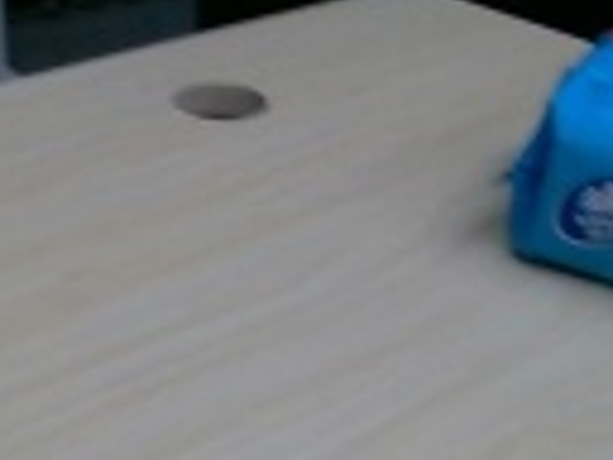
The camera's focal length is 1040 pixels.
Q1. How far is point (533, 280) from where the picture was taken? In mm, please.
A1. The camera is 421mm from point (533, 280).

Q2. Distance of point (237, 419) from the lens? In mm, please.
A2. I'd estimate 330mm.

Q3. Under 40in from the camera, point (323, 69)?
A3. Yes

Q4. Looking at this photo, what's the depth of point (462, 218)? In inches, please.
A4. Roughly 18.1in from the viewpoint.

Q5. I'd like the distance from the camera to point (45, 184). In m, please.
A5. Its depth is about 0.454m.

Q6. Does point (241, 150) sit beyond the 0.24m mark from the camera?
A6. Yes

